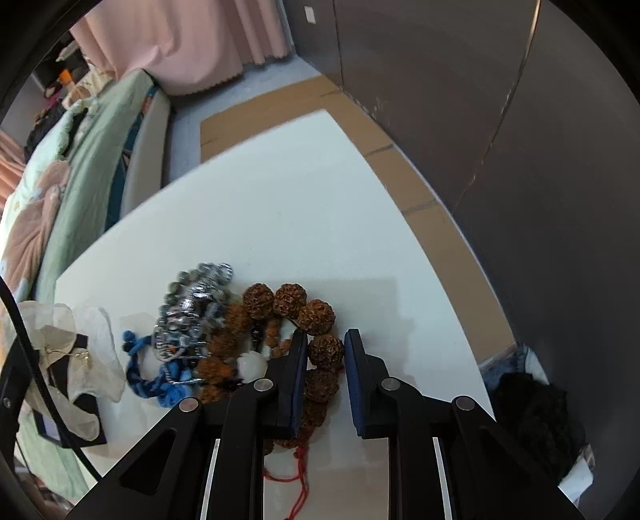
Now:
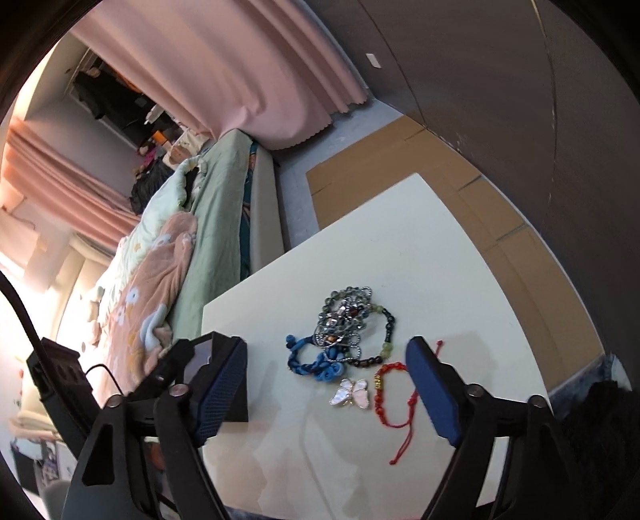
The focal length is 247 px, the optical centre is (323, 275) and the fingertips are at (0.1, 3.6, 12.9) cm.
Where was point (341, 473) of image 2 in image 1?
out of view
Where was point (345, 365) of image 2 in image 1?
[195, 388]
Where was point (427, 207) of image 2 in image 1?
[334, 151]
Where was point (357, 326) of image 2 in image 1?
[207, 330]
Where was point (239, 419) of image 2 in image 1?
[90, 441]
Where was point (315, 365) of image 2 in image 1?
[156, 384]
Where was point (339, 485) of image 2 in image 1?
out of view
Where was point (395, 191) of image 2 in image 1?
[292, 127]
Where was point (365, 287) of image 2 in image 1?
[222, 264]
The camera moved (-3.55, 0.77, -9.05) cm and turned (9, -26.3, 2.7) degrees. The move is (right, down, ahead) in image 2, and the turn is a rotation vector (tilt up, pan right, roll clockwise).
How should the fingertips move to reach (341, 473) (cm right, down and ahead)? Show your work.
In image 1: out of view, so can't triangulate
Depth ≈ 17.8 cm
Right of the camera ≈ 1.7 cm
Down from the camera ≈ 18.8 cm
Offset = (right, down, depth) - fingertips = (1.7, 18.8, 17.8) - (0.1, 3.6, 12.9) = (1.6, 15.2, 4.9) cm
Is that point where the fingertips would close? no
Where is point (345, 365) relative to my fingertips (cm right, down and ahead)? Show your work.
In image 1: (195, 388)
Lens distortion: too large to triangulate
Depth ≈ 23.5 cm
Right of the camera ≈ 2.1 cm
Down from the camera ≈ 9.0 cm
Offset = (right, down, depth) - fingertips = (2.1, 9.0, 23.5) - (0.1, 3.6, 12.9) = (2.0, 5.4, 10.6) cm
Is that point where the fingertips would close? no
